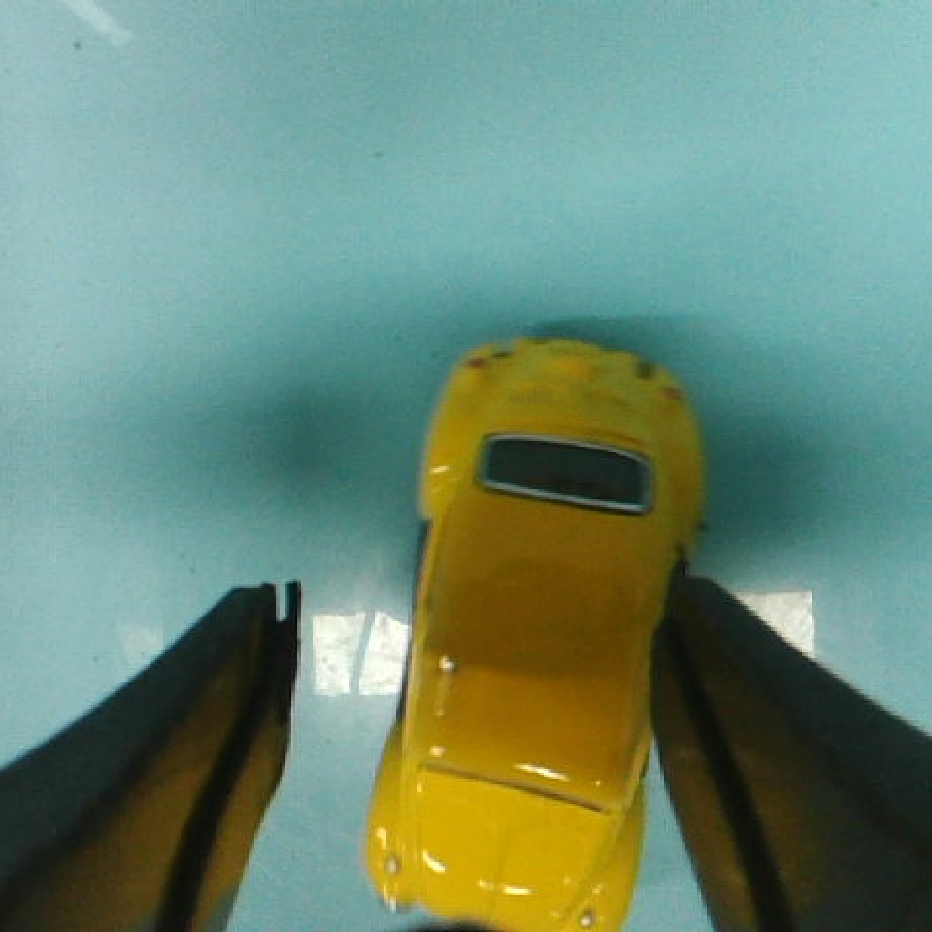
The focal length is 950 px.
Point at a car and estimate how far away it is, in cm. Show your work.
Position in the image: (562, 470)
Edge pixels: (414, 616), (648, 652)
Size in pixels = √((648 − 414)² + (652 − 616)²) = 237 px
Real size ≈ 3.2 cm
Depth = focal length × real size / size in pixels = 950 × 3.2 / 237 = 12.8 cm
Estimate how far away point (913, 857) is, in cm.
6.5
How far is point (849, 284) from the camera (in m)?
0.177
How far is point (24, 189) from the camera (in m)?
0.191
